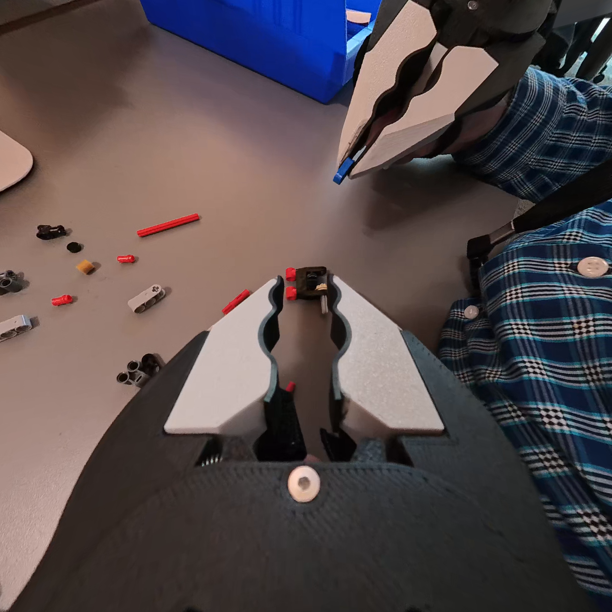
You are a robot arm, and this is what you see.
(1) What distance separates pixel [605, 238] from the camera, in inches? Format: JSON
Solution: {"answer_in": 4.6}
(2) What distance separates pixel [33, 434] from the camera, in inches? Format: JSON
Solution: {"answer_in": 5.7}
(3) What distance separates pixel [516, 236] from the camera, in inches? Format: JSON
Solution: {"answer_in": 7.0}
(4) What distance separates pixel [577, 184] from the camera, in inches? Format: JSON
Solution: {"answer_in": 5.0}
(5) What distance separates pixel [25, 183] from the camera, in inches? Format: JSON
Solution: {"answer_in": 8.3}
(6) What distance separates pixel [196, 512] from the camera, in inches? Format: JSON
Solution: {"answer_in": 1.8}
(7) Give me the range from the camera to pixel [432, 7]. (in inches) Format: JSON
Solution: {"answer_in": 5.9}
